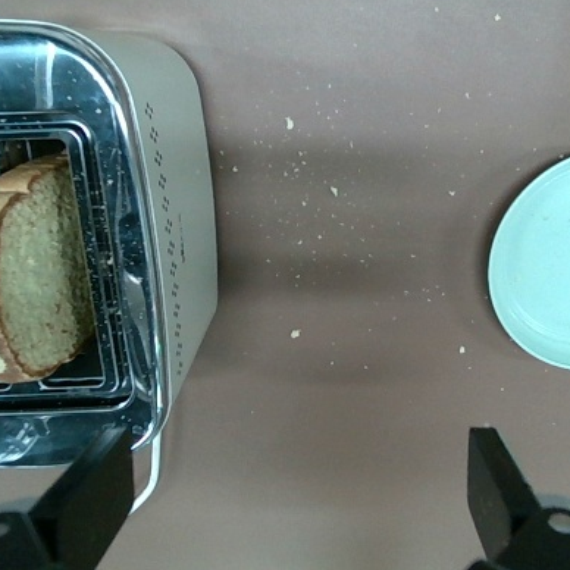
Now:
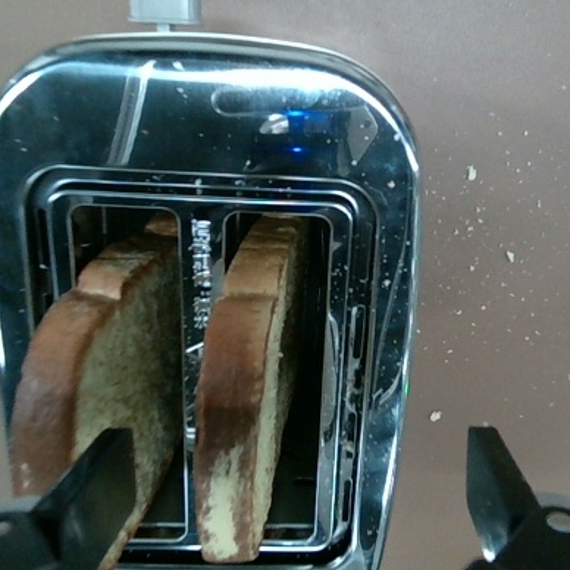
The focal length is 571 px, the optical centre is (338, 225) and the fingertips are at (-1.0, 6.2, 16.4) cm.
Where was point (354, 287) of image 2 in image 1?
[93, 188]
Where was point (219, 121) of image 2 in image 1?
out of view
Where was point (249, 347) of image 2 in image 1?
out of view
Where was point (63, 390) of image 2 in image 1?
out of view
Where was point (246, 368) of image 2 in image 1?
out of view
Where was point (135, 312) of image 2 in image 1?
out of view
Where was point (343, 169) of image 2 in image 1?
[62, 103]
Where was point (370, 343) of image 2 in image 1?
[108, 227]
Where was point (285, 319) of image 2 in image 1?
[63, 221]
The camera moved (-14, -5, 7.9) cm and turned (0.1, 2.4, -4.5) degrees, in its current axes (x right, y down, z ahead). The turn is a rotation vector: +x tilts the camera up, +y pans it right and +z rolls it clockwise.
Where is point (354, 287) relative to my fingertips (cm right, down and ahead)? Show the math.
Same point in image 1: (93, 188)
Lens distortion: small
Without the rotation = (93, 188) rotated by (-0.1, -2.4, 4.5) degrees = (68, 168)
Shift in x = 68 - 354 = -286 px
Pixels from centre = 68 - 338 = -270 px
Depth = (focal length × move right - pixels from centre × move ahead) / shift = (571 × (-14) - (-270) × 7.9) / (-286) = (-7994 - (-2133)) / (-286) = -5861 / (-286) = 20.5 cm
Right of the camera = (x - centre x) × depth / focal length = (354 - 338) × 20.5 / 571 = 0.6 cm
Down from the camera = (y - centre y) × depth / focal length = (287 - 225) × 20.5 / 571 = 2.2 cm
From the fingertips = (right, down, depth) - fingertips = (0.6, 2.2, 20.5) - (-1.0, 6.2, 16.4) = (1.6, -4.0, 4.1) cm
Would the fingertips close on that exact spot? no
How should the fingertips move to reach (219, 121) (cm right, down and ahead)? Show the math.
Same point in image 1: out of view, so can't triangulate
Depth ≈ 18.1 cm
Right of the camera = (x - centre x) × depth / focal length = (219 - 338) × 18.1 / 571 = -3.8 cm
Down from the camera = (y - centre y) × depth / focal length = (121 - 225) × 18.1 / 571 = -3.3 cm
From the fingertips = (right, down, depth) - fingertips = (-3.8, -3.3, 18.1) - (-1.0, 6.2, 16.4) = (-2.8, -9.5, 1.7) cm
Would the fingertips close on that exact spot? no
